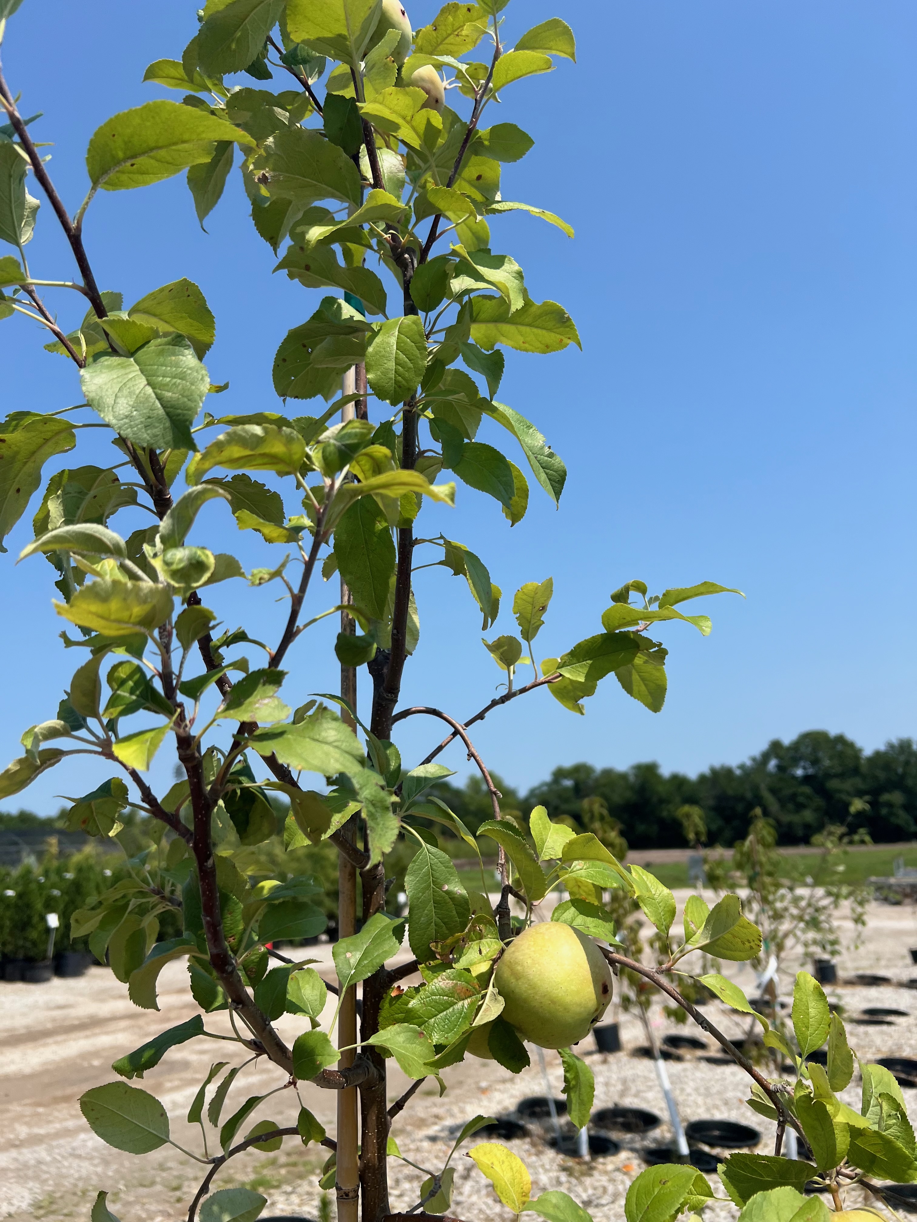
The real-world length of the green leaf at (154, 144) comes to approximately 75 mm.
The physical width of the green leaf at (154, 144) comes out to 37 mm.
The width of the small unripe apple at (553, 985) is 66 mm.
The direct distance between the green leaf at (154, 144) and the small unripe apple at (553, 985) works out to 461 mm.
